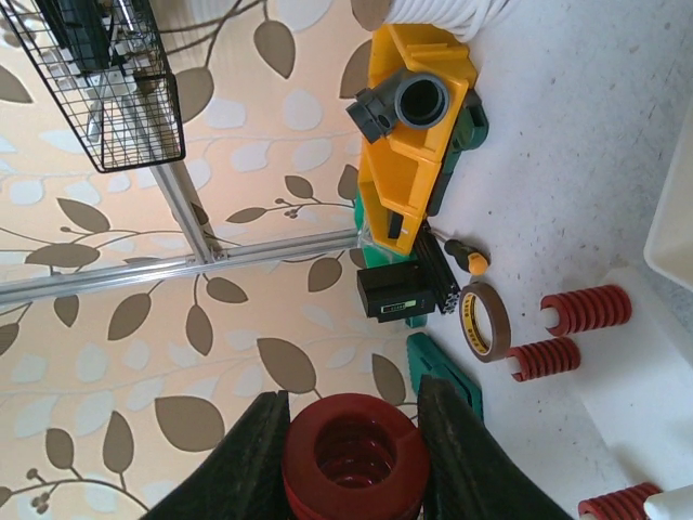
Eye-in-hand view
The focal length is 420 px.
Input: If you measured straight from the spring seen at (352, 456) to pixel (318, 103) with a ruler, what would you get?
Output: 61.5 centimetres
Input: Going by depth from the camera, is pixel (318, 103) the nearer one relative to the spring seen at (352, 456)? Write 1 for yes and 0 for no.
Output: 0
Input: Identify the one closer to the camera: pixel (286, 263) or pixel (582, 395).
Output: pixel (582, 395)
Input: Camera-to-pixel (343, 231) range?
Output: 96.0 centimetres
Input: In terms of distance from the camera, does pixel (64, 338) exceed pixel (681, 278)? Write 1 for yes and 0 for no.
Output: 1
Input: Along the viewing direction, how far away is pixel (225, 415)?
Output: 79.3 centimetres
